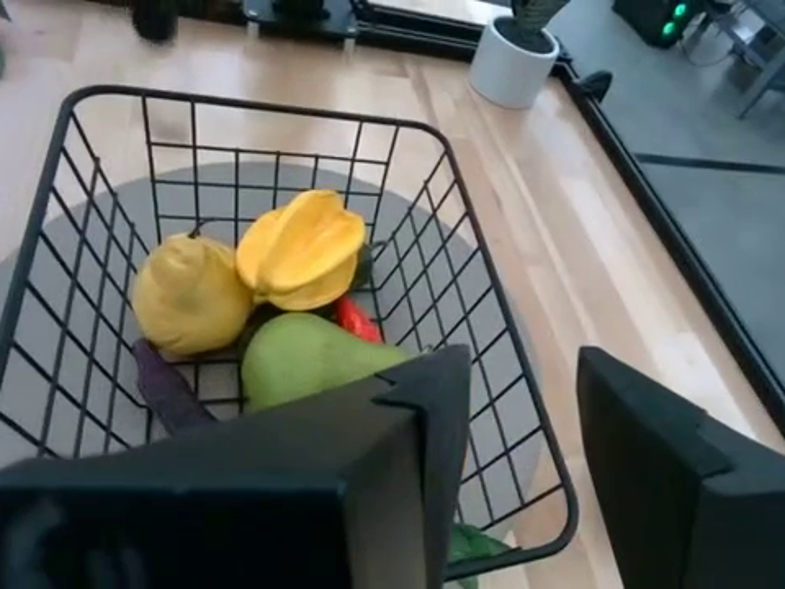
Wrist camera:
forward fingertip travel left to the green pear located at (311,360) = 6.0 inches
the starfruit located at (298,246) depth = 13.0 inches
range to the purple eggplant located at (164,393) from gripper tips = 10.3 inches
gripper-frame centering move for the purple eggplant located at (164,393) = 7.1 inches to the left / 4.0 inches down
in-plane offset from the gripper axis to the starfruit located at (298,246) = 4.6 inches to the left / 1.3 inches down
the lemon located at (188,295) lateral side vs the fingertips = left
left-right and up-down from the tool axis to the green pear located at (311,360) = 3.7 inches to the left / 3.1 inches down
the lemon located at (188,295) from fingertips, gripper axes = 6.6 inches to the left / 2.0 inches down / 7.1 inches forward
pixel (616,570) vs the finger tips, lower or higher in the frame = lower
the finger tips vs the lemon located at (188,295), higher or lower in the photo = lower
